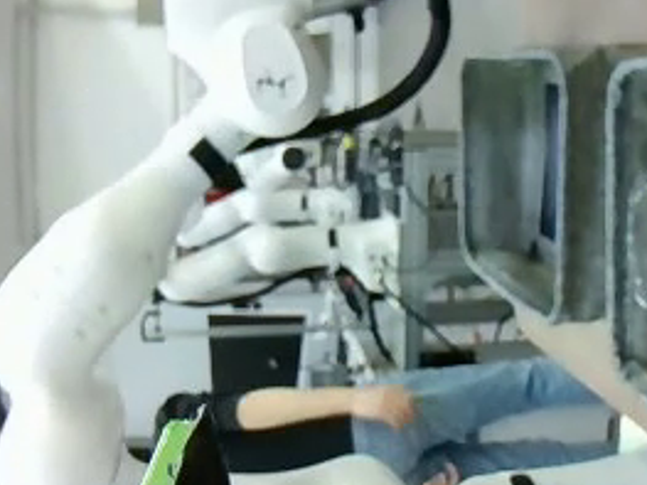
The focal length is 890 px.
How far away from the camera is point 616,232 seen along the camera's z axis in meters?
0.585

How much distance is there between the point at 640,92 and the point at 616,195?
7.2 cm

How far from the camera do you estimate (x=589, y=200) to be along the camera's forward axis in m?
0.665

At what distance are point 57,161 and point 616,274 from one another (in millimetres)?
5515

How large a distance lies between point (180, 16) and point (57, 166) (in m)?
5.223

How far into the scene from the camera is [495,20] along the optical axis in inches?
135.87

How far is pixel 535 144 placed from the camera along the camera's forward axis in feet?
3.026

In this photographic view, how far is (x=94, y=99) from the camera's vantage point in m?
5.719

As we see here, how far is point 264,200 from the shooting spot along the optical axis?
2301 mm

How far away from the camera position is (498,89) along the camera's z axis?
0.923 m

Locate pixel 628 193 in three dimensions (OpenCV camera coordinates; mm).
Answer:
(204, -32, 580)

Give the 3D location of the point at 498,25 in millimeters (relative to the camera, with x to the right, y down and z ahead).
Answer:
(685, -860, 3450)

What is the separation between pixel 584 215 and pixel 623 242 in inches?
3.27

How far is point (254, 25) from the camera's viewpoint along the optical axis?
738 mm

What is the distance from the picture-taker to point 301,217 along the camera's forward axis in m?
2.425

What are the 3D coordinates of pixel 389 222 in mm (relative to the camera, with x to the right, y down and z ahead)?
(169, -50, 2312)
